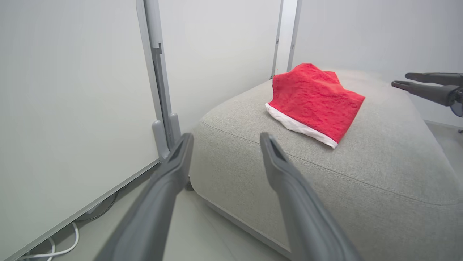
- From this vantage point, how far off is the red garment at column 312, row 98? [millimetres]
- 343 mm.
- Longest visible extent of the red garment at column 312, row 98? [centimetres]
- Probably 17.9 cm.
